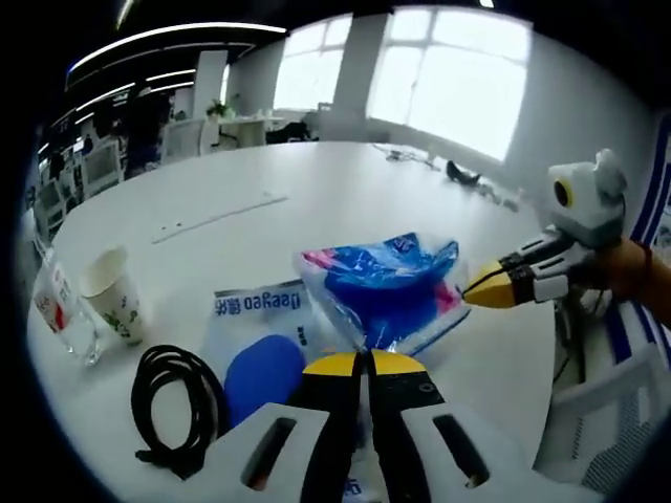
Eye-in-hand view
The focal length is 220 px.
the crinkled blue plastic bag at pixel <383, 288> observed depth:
14 cm
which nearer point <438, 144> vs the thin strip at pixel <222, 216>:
the thin strip at pixel <222, 216>
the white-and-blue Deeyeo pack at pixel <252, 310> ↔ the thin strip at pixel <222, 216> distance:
24 cm
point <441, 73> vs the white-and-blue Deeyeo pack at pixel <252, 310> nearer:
the white-and-blue Deeyeo pack at pixel <252, 310>
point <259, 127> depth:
250 cm
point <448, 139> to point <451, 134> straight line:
7 cm
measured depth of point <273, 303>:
20 cm
